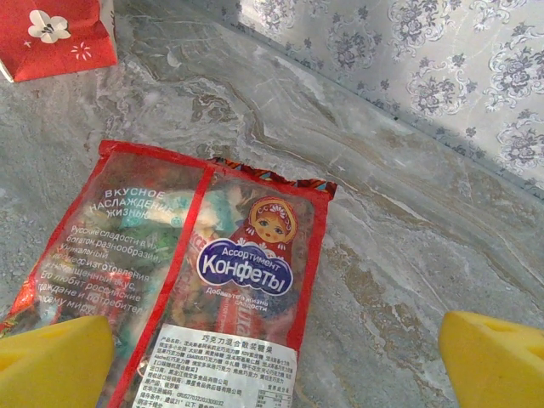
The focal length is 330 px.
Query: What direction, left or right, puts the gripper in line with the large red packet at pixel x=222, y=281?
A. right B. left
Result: B
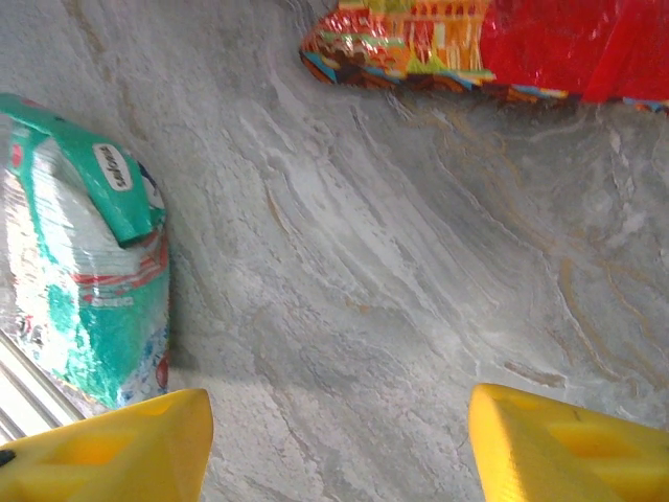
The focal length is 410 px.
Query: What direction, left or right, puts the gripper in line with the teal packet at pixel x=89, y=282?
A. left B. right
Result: A
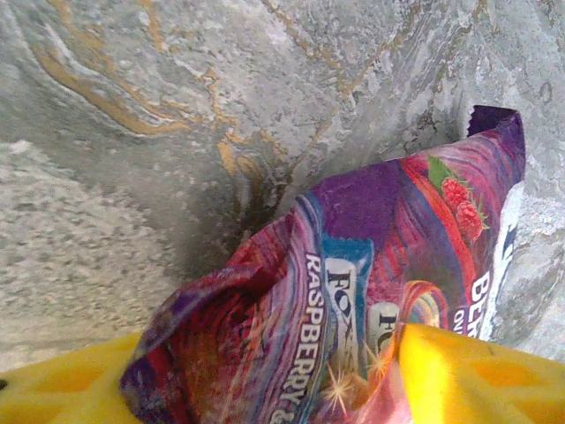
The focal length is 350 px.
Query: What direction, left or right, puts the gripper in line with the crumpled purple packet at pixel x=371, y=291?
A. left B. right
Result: B
